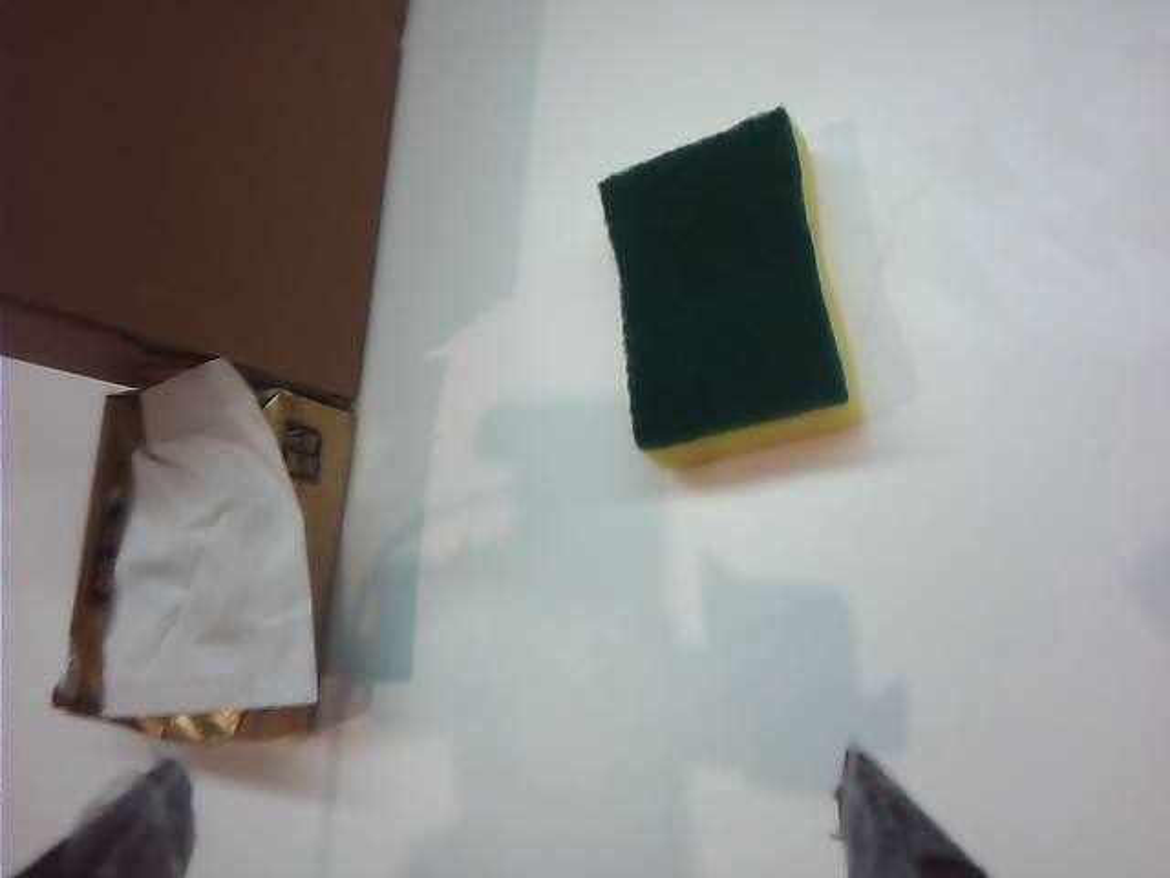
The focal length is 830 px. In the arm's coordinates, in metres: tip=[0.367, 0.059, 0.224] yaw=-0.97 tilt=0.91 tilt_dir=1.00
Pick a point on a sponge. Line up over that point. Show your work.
Sponge: at (737, 355)
Spot straight below the gripper: (848, 705)
Offset right in the image ≈ -0.022 m
Offset up in the image ≈ 0.106 m
Image right, in the arm's axes = (cos(yaw), sin(yaw)) = (cos(-0.97), sin(-0.97)) = (0.565, -0.825)
Image up, in the arm's axes = (-sin(yaw), cos(yaw)) = (0.825, 0.565)
Move = offset right × image right + offset up × image up = -0.022 × (0.565, -0.825) + 0.106 × (0.825, 0.565) = (0.075, 0.078) m
New position = tip + move = (0.367, 0.059) + (0.075, 0.078) = (0.442, 0.137) m
Distance to move = √(0.075² + 0.078²) = 0.108 m
Lined up to begin with (within 0.02 m)? 0.108 ≥ 0.02, so no
